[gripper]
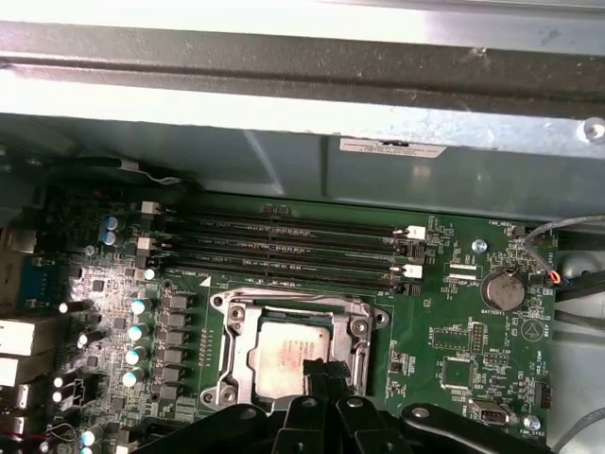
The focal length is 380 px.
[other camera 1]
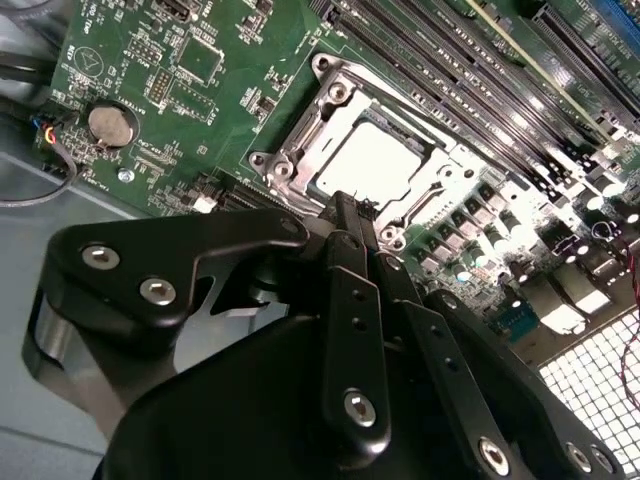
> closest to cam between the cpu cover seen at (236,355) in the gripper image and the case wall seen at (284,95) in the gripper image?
case wall
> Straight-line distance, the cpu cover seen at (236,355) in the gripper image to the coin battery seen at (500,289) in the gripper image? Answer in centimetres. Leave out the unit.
15.1
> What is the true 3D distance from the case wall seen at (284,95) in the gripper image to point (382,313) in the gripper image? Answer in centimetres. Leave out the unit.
16.4
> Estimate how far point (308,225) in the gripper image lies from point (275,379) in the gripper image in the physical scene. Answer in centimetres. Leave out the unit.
8.8
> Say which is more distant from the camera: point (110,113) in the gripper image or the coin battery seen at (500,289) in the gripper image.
coin battery seen at (500,289) in the gripper image
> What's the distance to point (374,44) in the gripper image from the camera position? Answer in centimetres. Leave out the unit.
6.9
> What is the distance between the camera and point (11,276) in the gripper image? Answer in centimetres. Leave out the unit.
20.7
